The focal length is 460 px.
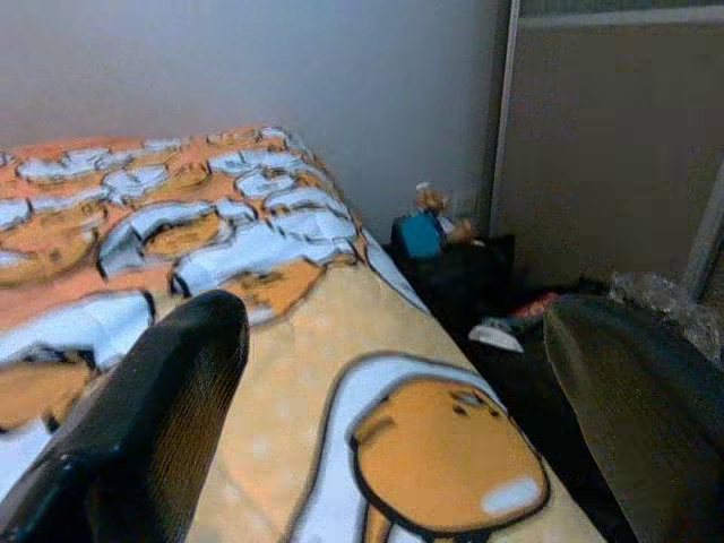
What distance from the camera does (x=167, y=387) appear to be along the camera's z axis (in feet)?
0.211

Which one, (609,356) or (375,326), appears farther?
(375,326)

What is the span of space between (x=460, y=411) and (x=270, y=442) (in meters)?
0.120

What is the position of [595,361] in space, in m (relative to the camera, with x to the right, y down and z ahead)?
(0.043, 0.018, 0.085)

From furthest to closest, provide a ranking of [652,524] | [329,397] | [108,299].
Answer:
1. [108,299]
2. [329,397]
3. [652,524]

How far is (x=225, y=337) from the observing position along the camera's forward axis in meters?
0.087

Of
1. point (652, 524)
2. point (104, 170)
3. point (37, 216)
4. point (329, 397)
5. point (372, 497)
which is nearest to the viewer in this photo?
point (652, 524)

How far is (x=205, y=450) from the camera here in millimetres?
78

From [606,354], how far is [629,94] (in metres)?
0.973

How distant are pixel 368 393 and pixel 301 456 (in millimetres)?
60

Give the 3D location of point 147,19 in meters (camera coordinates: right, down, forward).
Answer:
(-0.463, -0.529, 0.980)

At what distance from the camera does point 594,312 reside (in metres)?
0.087

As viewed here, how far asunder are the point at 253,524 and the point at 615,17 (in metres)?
1.031

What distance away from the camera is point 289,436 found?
0.267 metres

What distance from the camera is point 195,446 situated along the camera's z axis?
7.3 cm

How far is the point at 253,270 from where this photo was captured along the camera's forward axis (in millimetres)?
444

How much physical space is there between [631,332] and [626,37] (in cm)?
99.7

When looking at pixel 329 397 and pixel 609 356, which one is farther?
pixel 329 397

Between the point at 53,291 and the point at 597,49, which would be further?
the point at 597,49

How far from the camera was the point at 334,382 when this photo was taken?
303 millimetres

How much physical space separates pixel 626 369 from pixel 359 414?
22.0 cm

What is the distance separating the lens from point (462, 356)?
1.245ft

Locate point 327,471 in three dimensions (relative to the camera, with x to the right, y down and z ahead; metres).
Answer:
(-0.020, 0.109, 0.246)
